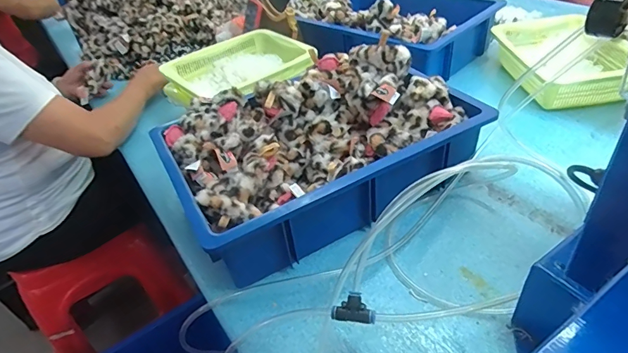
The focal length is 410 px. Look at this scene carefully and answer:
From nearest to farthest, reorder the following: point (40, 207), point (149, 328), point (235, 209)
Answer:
1. point (235, 209)
2. point (40, 207)
3. point (149, 328)

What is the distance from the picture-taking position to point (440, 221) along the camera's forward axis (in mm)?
595

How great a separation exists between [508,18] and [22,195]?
1.242m

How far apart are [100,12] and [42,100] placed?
0.721 meters

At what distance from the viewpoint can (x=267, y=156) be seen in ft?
1.986

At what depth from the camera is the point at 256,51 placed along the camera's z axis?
3.199ft

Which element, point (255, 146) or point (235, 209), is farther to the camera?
point (255, 146)

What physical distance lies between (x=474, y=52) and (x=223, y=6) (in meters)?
0.813

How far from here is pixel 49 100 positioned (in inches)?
28.79

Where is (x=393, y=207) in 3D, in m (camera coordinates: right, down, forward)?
(0.090, 0.035, 0.466)

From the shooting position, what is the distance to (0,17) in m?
1.682

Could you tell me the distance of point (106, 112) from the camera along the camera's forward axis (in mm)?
826

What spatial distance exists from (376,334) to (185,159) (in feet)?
1.172

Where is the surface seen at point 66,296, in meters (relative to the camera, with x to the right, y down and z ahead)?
(-0.617, 0.299, 1.027)

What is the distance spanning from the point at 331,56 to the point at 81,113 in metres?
0.481

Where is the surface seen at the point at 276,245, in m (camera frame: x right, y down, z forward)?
(-0.050, 0.091, 0.548)

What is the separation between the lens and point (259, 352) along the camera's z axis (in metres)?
0.471

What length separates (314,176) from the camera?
634 mm

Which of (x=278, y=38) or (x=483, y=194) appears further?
(x=278, y=38)

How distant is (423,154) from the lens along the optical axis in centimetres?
55.5

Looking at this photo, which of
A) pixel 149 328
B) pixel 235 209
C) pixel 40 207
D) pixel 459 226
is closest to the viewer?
pixel 235 209

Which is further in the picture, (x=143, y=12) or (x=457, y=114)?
(x=143, y=12)

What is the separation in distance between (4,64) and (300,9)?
65.1 centimetres
